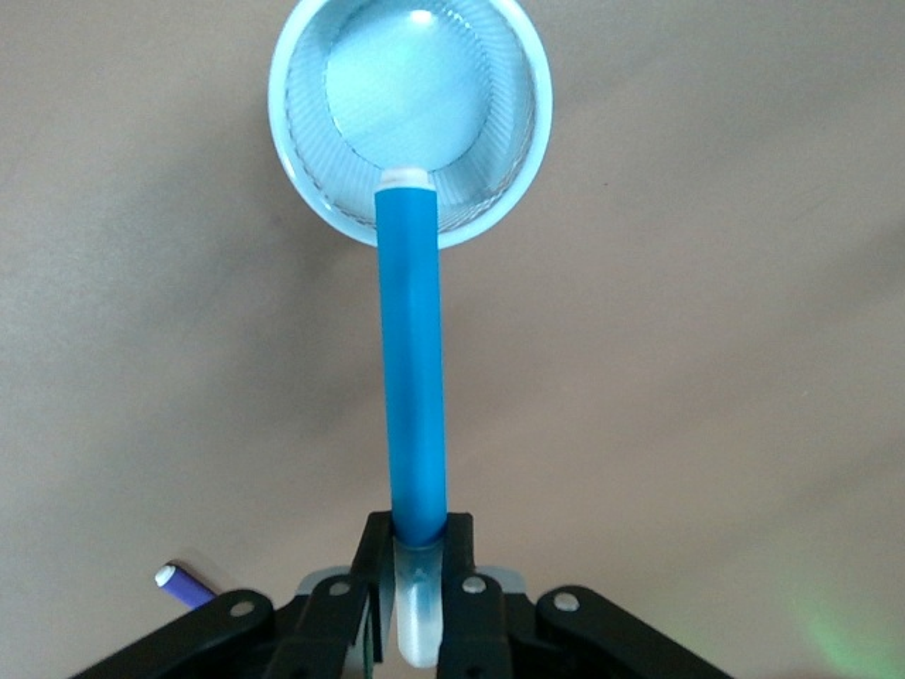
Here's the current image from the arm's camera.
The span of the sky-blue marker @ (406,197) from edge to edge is 1.5 cm.
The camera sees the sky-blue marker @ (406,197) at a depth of 12.9 cm.
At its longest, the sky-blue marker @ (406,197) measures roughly 9.7 cm.
